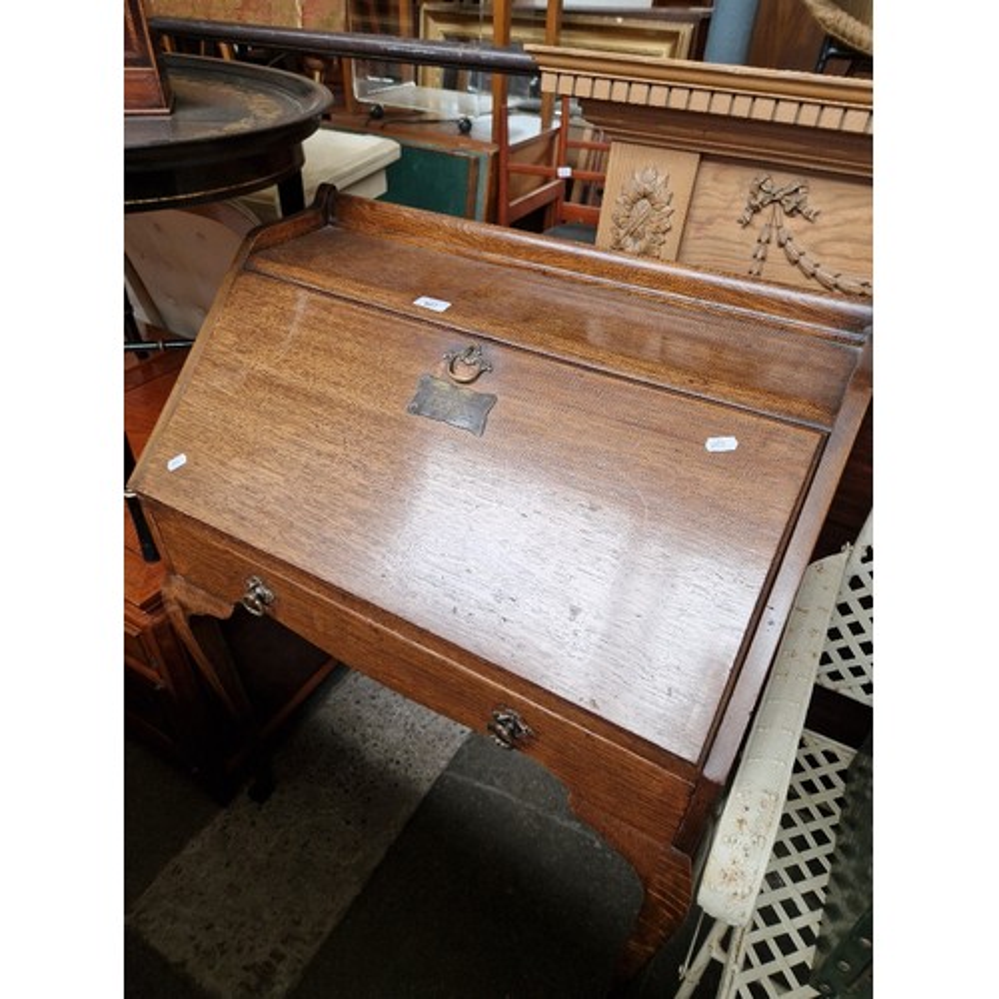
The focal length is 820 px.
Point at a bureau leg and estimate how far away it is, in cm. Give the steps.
Position in the image: (218, 670)
Opposite edges: (178, 576), (270, 794)
Size in the image = √((270 − 178)² + (794 − 576)²) = 237 px
True size ≈ 39.3 cm
Depth = focal length × true size / size in the image = 820 × 39.3 / 237 = 136.0 cm
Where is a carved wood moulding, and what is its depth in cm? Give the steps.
Position in the image: (718, 106)
Opposite edges: (542, 74), (870, 134)
Size in the image = √((870 − 542)² + (134 − 74)²) = 333 px
True size ≈ 43.4 cm
Depth = focal length × true size / size in the image = 820 × 43.4 / 333 = 106.9 cm
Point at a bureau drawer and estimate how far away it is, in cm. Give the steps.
Position in the image: (442, 676)
Opposite edges: (150, 512), (686, 804)
Size in the image = √((686 − 150)² + (804 − 512)²) = 610 px
True size ≈ 72.8 cm
Depth = focal length × true size / size in the image = 820 × 72.8 / 610 = 97.9 cm
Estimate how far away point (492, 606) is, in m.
0.933
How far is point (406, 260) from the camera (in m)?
1.224
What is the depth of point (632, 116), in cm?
114.3
